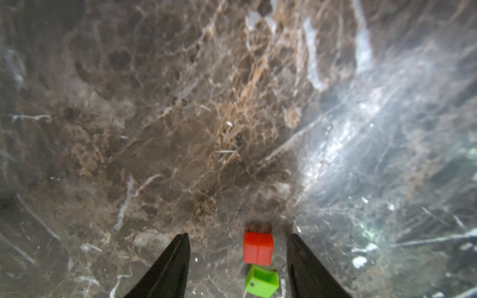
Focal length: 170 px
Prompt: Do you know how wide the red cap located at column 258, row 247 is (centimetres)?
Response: ~1.6 cm

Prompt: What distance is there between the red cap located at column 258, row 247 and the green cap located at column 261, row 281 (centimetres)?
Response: ~3.0 cm

